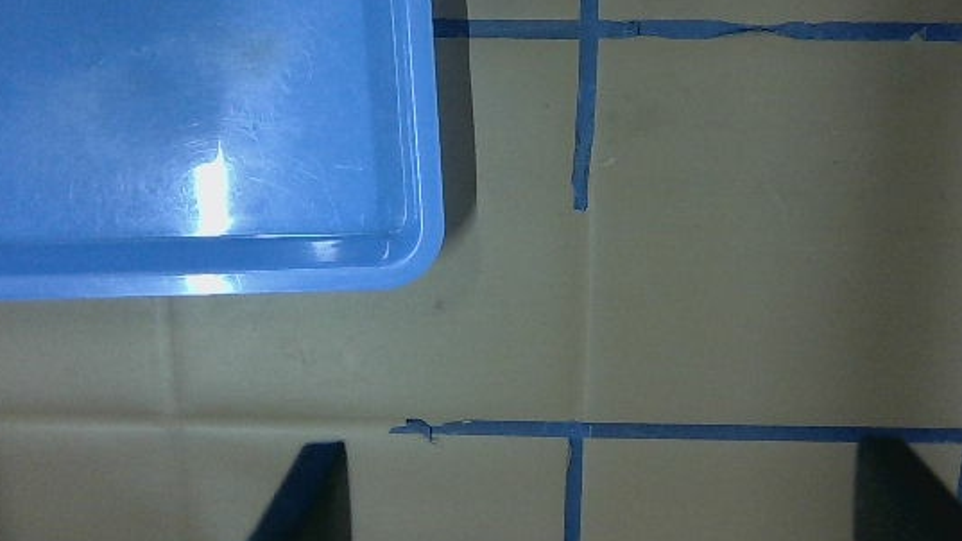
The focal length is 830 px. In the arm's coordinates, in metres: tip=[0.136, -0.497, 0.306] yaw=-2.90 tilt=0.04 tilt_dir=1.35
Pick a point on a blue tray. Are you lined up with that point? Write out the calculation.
Blue tray: pixel (199, 83)
Spot straight below the gripper: (568, 175)
Error right in the image ≈ -0.203 m
Error up in the image ≈ 0.057 m
Image right, in the arm's axes = (cos(yaw), sin(yaw)) = (cos(-2.90), sin(-2.90)) = (-0.971, -0.239)
Image up, in the arm's axes = (-sin(yaw), cos(yaw)) = (0.239, -0.971)
Move = error right · image right + error up · image up = -0.203 · (-0.971, -0.239) + 0.057 · (0.239, -0.971) = (0.211, -0.007) m
Goal = tip + move = (0.136, -0.497) + (0.211, -0.007) = (0.347, -0.504) m
Length of the move = √(0.211² + (-0.007)²) = 0.211 m
Lined up (within 0.02 m)? 0.211 ≥ 0.02, so no
